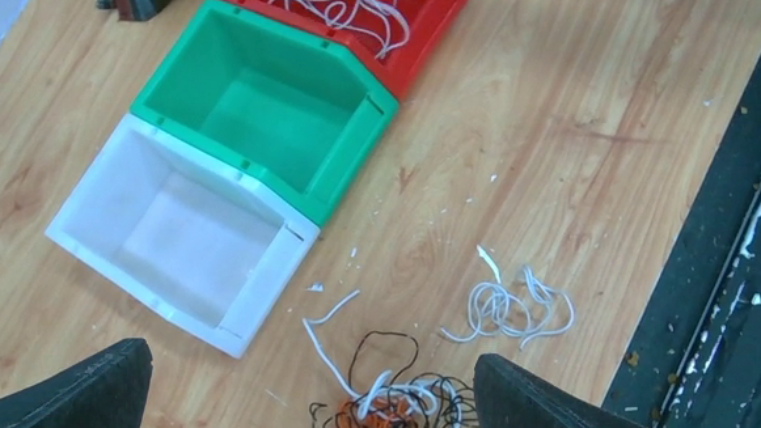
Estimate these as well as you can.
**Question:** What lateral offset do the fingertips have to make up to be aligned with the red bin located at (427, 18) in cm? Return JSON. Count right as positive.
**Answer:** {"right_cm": 8.7}

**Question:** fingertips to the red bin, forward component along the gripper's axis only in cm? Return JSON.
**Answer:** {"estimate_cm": 38.0}

